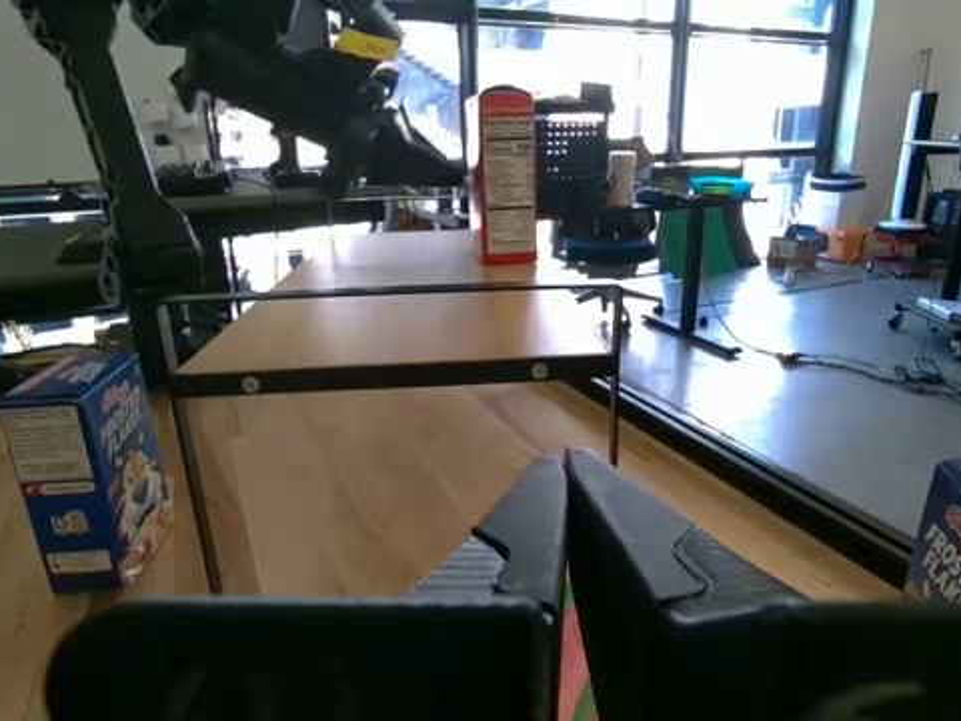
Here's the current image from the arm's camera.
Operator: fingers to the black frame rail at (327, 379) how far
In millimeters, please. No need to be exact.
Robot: 200 millimetres
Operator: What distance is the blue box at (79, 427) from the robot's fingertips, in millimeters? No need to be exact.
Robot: 324 millimetres
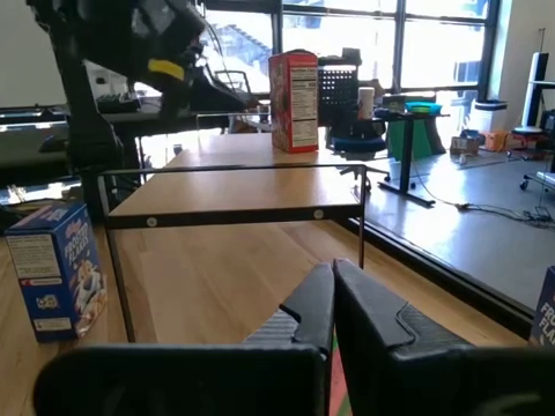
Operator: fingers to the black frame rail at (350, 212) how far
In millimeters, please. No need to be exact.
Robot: 189 millimetres
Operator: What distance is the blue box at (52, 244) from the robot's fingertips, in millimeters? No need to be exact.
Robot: 322 millimetres
